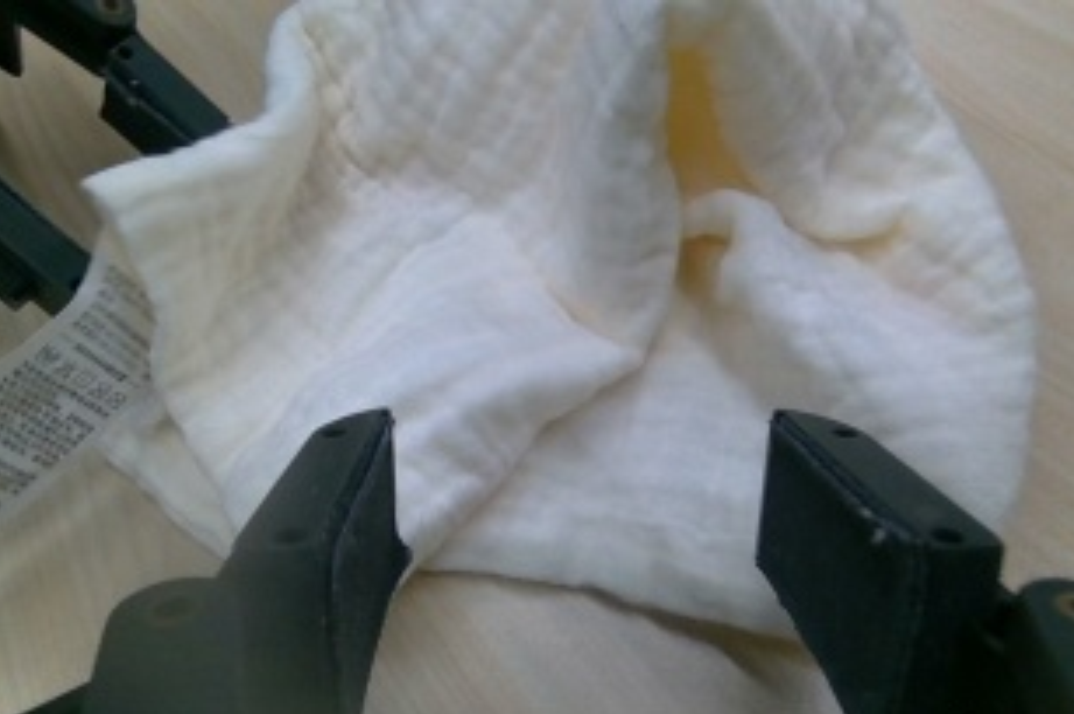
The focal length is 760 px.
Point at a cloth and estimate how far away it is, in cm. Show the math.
Pixel: (578, 225)
Opposite edges: (155, 316), (1030, 316)
Size in the image = 1030 − 155 = 875 px
Physical size ≈ 15.1 cm
Distance = focal length × physical size ÷ size in the image = 760 × 15.1 ÷ 875 = 13.1 cm
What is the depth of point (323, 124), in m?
0.164
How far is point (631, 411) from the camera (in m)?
0.146
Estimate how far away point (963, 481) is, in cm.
9.5
